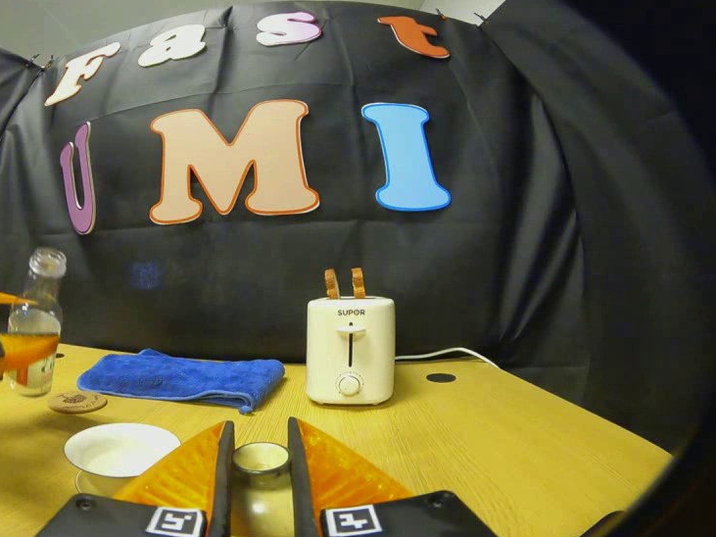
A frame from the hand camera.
Does the camera see the round wooden coaster located at (78, 402) at a greater distance than point (264, 348)?
A: Yes
B: No

B

Who is nearer to the camera, the cream toaster located at (351, 348) or point (197, 334)?
A: point (197, 334)
B: the cream toaster located at (351, 348)

B

the depth at point (86, 258)?
A: 626.2 cm
B: 132.5 cm
C: 60.9 cm
D: 288.0 cm

C

Is the separation between the teacup lid located at (261, 494) and the camera under 20 cm?
A: No
B: Yes

B

Depth to point (288, 126), please.
A: 67.6 cm
B: 122.7 cm

A

Work out which of point (267, 499) and the folded blue towel located at (179, 378) is closer to the camera.
A: the folded blue towel located at (179, 378)
B: point (267, 499)

B

From the camera, how far is point (73, 235)?
A: 41.3 cm
B: 60.7 cm
C: 28.1 cm
D: 89.4 cm

B

